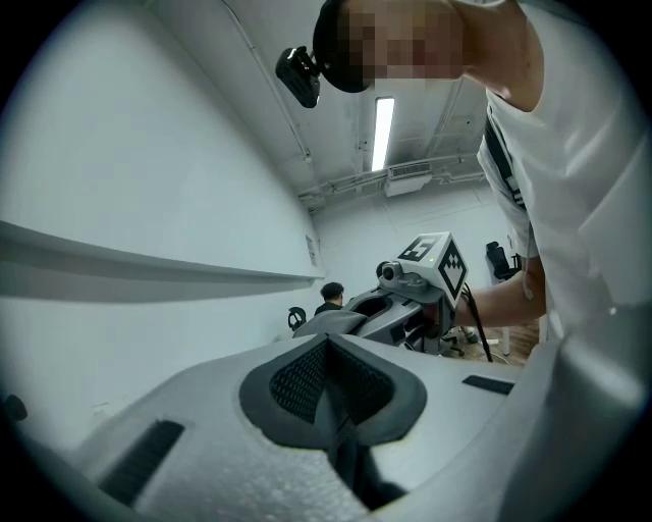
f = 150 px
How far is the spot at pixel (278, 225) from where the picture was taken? Roughly 5.4 feet.
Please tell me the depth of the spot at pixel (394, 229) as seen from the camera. Roughly 10.4 feet.
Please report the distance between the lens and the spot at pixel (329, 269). Roughly 10.9 feet.
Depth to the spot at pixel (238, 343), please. Roughly 2.8 feet.
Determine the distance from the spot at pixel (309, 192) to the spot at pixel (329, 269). Roughly 5.4 feet.
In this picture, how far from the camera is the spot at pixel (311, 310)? Roughly 7.6 feet.
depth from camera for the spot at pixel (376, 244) Roughly 10.5 feet.
